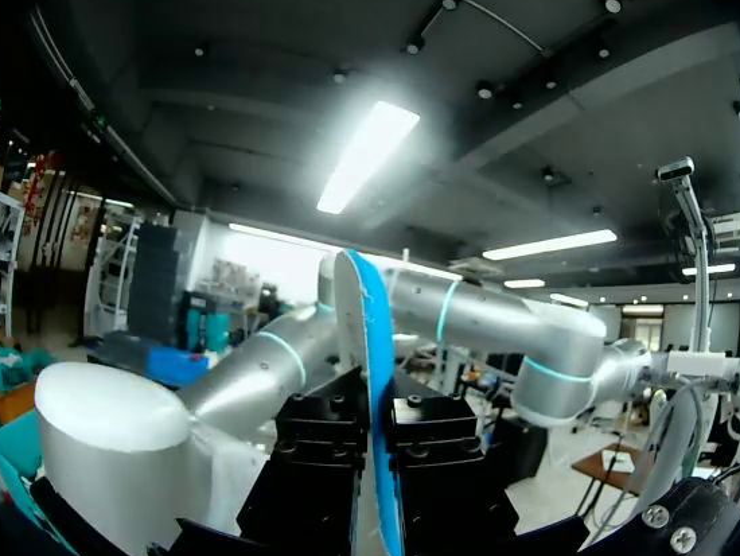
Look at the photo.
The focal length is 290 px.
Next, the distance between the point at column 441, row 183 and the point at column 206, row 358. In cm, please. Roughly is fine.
289 centimetres
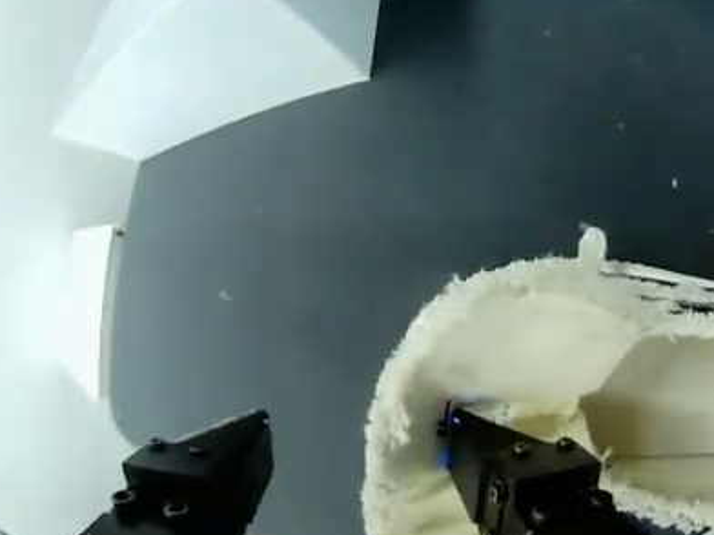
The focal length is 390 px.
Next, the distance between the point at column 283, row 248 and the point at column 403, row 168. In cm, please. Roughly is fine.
11 centimetres
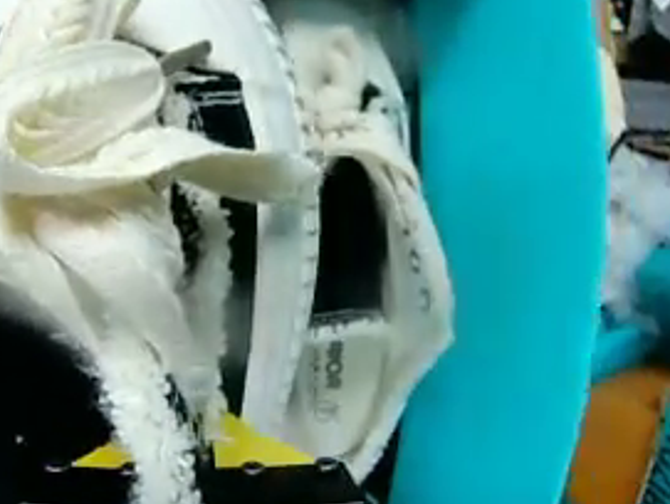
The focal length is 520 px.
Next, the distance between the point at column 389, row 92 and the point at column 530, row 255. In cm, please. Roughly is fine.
10 centimetres
